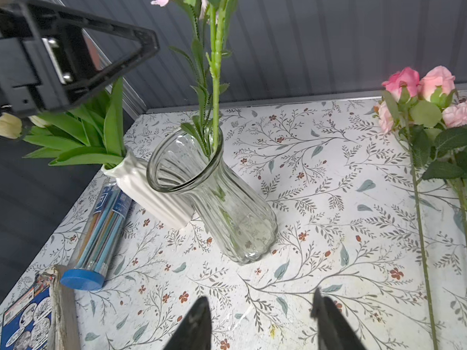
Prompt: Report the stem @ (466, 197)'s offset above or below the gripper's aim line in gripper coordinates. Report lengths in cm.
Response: Down by 11.1 cm

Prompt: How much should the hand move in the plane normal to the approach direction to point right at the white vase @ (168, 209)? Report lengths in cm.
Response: Left by 18.0 cm, then down by 19.0 cm

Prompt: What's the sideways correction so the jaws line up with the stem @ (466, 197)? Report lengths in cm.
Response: Right by 27.4 cm

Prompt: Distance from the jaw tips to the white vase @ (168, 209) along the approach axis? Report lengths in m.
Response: Approximately 0.321 m

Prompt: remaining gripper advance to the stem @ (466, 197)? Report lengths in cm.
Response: Approximately 24.0 cm

